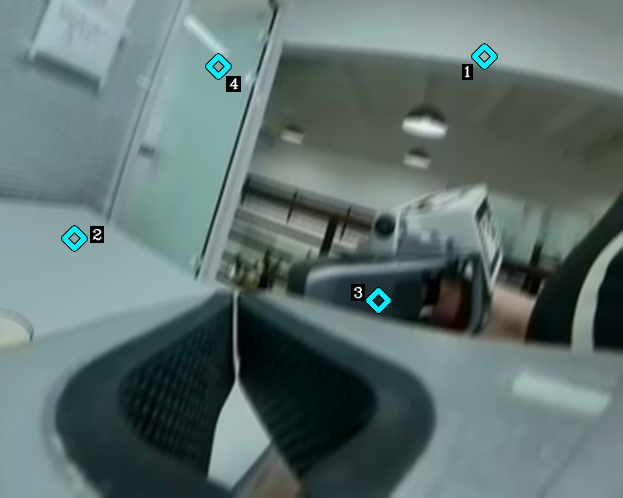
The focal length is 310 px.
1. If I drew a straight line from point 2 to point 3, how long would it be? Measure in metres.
0.88
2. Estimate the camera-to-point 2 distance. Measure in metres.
0.73
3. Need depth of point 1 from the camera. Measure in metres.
1.70
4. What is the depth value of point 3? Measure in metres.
0.18
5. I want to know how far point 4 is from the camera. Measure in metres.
1.86
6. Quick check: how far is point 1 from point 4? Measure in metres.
1.85
